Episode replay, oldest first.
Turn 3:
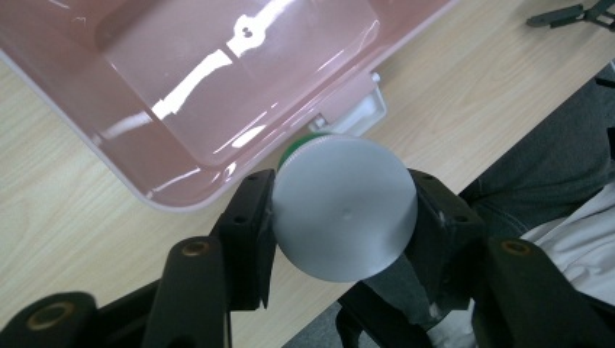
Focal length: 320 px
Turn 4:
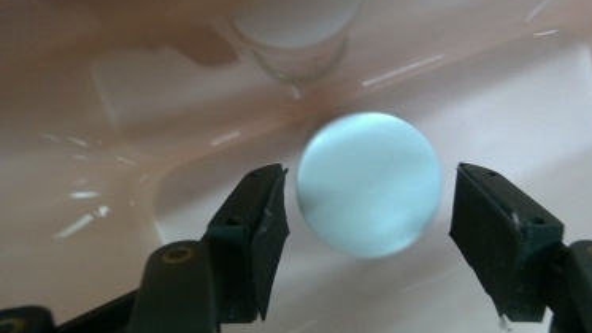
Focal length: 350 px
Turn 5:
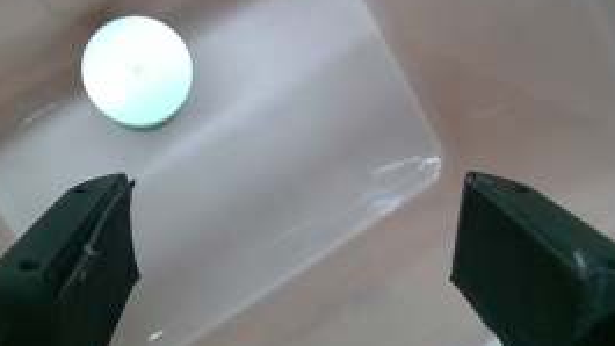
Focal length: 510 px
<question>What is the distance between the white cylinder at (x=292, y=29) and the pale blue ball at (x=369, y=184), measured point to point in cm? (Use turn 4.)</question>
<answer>~8.1 cm</answer>
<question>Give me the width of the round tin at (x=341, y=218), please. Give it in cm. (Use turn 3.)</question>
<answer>~3.9 cm</answer>
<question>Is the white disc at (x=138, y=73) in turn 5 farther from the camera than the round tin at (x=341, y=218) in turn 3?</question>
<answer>yes</answer>
